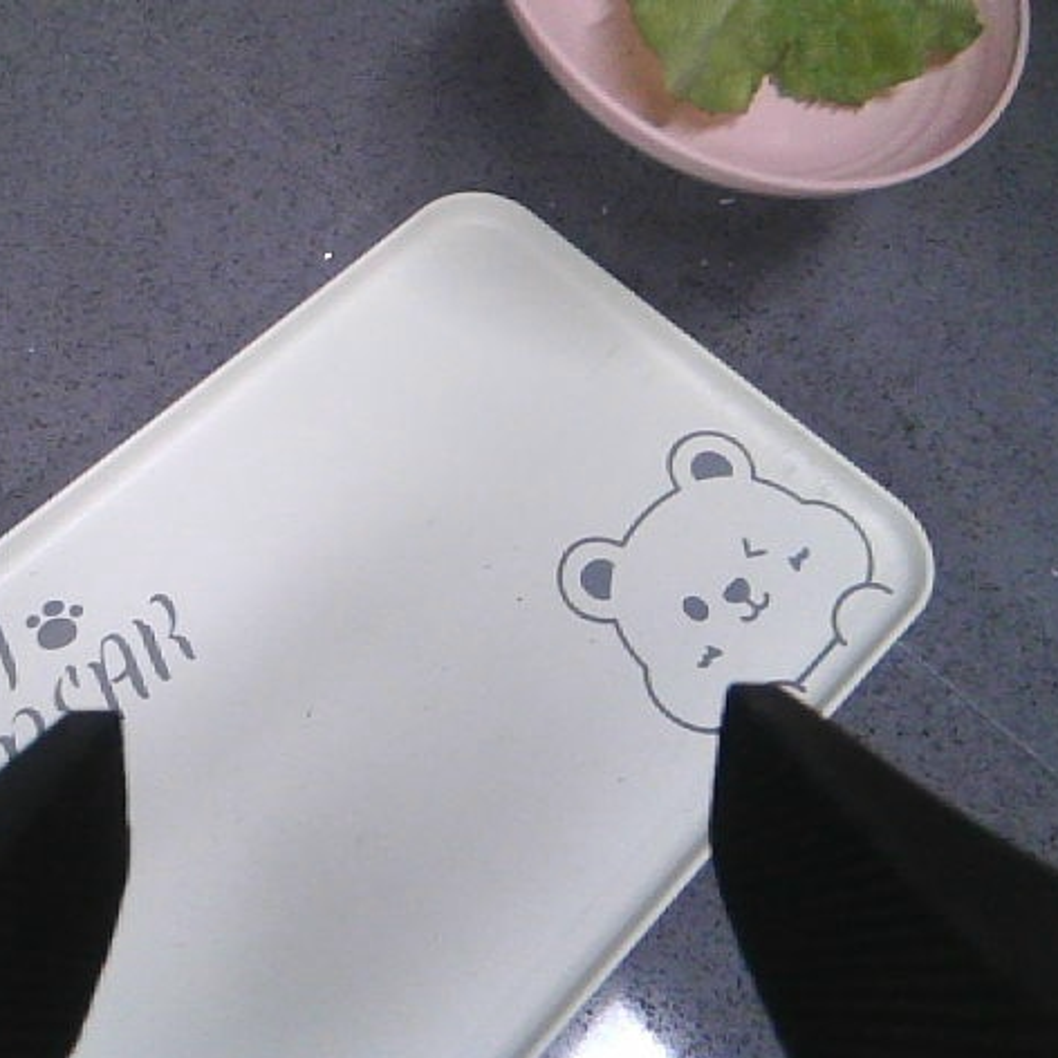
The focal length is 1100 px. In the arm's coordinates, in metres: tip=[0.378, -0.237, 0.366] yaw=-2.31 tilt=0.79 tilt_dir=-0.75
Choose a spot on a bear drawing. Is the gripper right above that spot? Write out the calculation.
Bear drawing: at (738, 581)
Where the gripper would land: (382, 908)
Gap right in the picture ≈ 0.139 m
Gap up in the picture ≈ 0.121 m
Picture right, in the arm's axes = (cos(yaw), sin(yaw)) = (cos(-2.31), sin(-2.31)) = (-0.674, -0.739)
Picture up, in the arm's axes = (-sin(yaw), cos(yaw)) = (0.739, -0.674)
Move = gap right × picture right + gap up × picture up = 0.139 × (-0.674, -0.739) + 0.121 × (0.739, -0.674) = (-0.004, -0.184) m
New position = tip + move = (0.378, -0.237) + (-0.004, -0.184) = (0.374, -0.421) m
Distance to move = √((-0.004)² + (-0.184)²) = 0.184 m
Lined up (within 0.02 m)? 0.184 ≥ 0.02, so no
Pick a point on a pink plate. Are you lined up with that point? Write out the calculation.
Pink plate: at (803, 151)
Where the gripper would land: (382, 908)
Gap right in the picture ≈ 0.174 m
Gap up in the picture ≈ 0.301 m
Picture right, in the arm's axes = (cos(yaw), sin(yaw)) = (cos(-2.31), sin(-2.31)) = (-0.674, -0.739)
Picture up, in the arm's axes = (-sin(yaw), cos(yaw)) = (0.739, -0.674)
Move = gap right × picture right + gap up × picture up = 0.174 × (-0.674, -0.739) + 0.301 × (0.739, -0.674) = (0.105, -0.331) m
New position = tip + move = (0.378, -0.237) + (0.105, -0.331) = (0.483, -0.568) m
Distance to move = √(0.105² + (-0.331)²) = 0.347 m
Lined up (within 0.02 m)? 0.347 ≥ 0.02, so no
